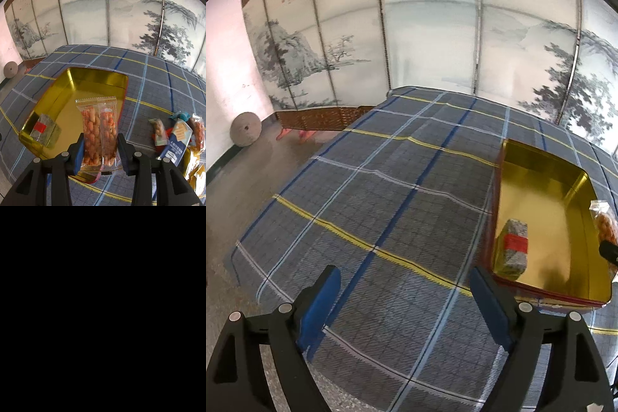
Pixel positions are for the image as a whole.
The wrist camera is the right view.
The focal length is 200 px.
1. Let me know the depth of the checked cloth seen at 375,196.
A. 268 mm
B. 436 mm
A
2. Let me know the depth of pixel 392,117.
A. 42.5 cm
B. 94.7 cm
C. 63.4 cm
A
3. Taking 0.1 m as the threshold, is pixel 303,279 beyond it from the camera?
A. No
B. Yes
B
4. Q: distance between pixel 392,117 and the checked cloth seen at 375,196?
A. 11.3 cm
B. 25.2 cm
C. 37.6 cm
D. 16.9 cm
B
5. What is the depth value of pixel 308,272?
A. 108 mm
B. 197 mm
B
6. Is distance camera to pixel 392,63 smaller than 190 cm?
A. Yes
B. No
A
